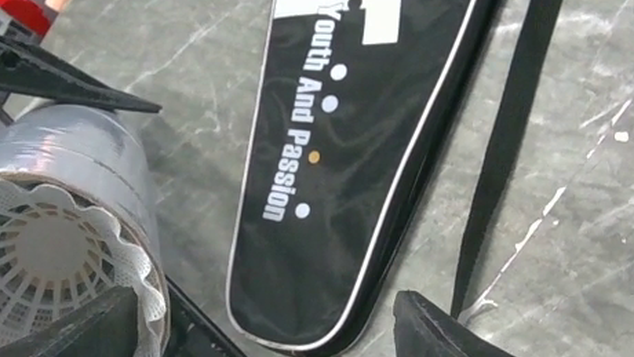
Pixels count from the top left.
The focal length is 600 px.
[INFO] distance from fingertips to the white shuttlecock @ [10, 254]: 77 mm
